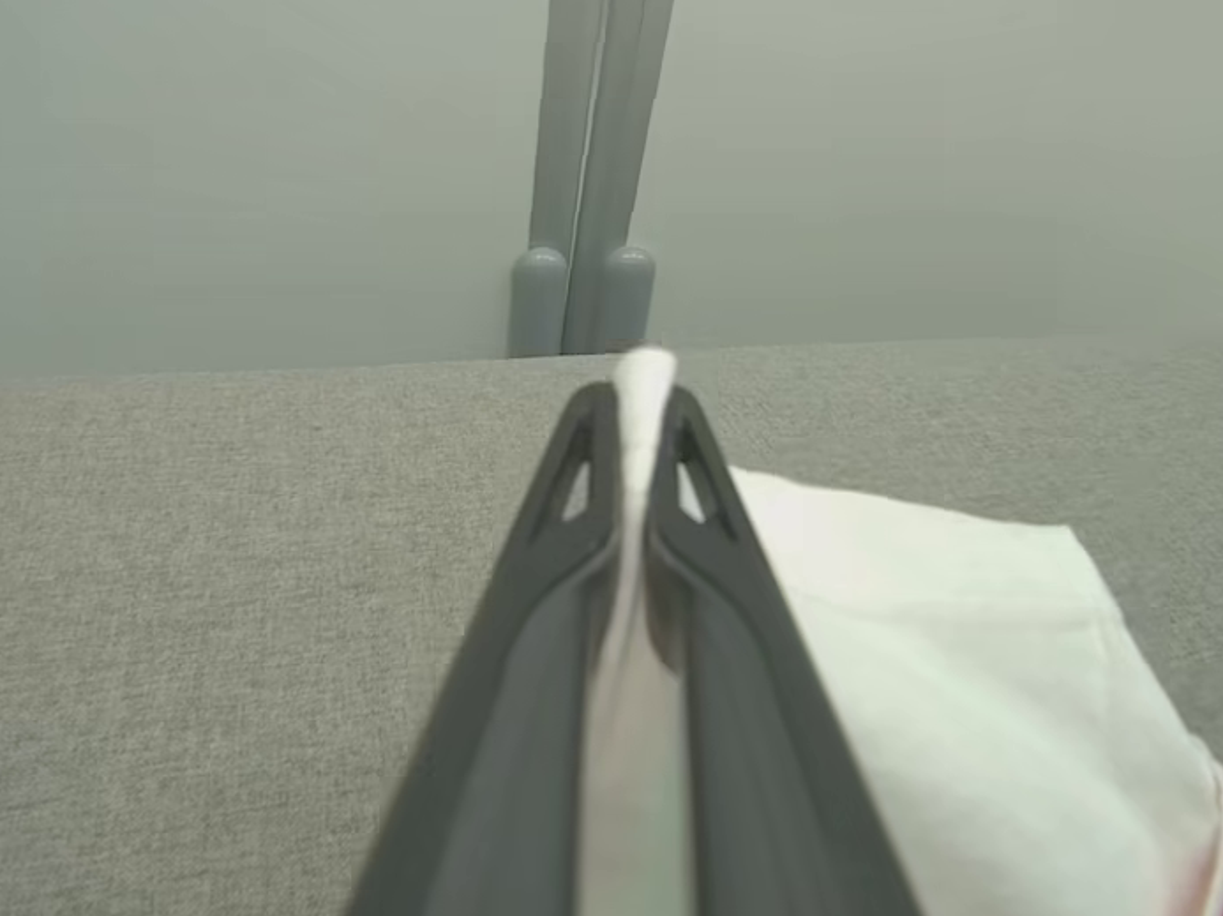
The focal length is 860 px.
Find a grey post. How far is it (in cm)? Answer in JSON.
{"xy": [607, 59], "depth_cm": 53.0}
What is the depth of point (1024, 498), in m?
0.28
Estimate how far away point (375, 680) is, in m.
0.20
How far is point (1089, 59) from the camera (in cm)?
61.0
